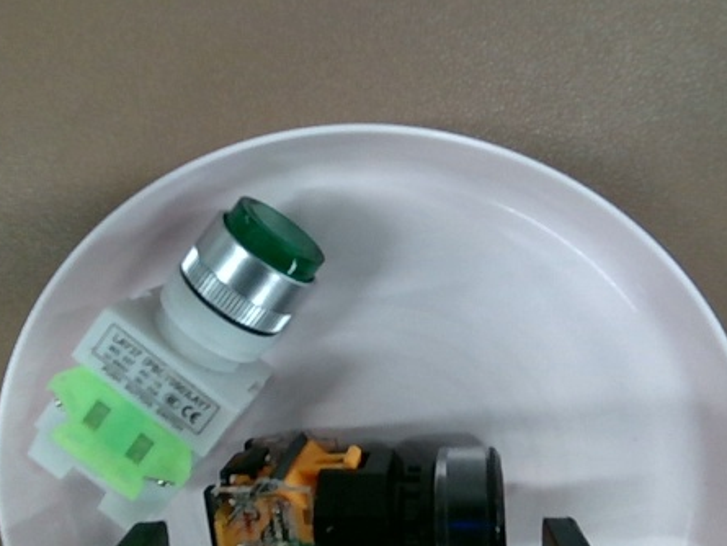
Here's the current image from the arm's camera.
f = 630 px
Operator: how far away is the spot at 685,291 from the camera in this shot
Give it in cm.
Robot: 13.5 cm
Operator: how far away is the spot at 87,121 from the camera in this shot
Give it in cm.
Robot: 16.1 cm
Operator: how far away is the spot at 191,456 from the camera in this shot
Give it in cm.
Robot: 13.9 cm
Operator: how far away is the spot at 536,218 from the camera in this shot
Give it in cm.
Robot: 14.4 cm
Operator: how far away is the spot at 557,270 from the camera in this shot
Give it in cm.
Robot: 14.8 cm
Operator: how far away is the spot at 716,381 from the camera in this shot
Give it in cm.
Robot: 14.0 cm
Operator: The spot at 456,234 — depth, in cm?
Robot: 15.0 cm
